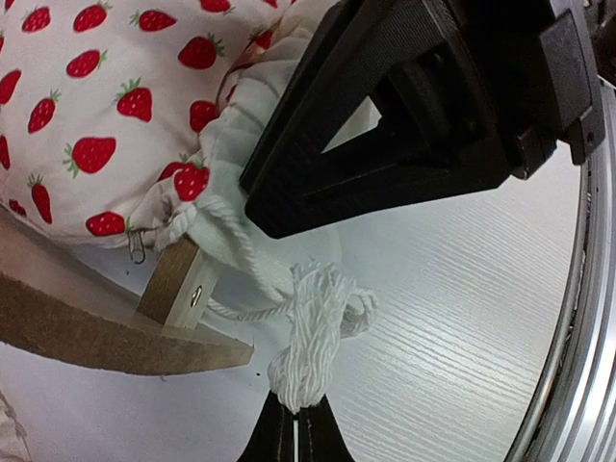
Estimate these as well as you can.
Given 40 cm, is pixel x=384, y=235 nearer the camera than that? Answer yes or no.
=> yes
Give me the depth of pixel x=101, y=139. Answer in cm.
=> 11.4 cm
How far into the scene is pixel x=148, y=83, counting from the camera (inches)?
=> 4.8 in
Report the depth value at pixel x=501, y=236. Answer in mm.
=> 240 mm
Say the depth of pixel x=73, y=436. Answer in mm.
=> 186 mm
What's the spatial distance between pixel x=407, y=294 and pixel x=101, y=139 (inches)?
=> 8.4 in
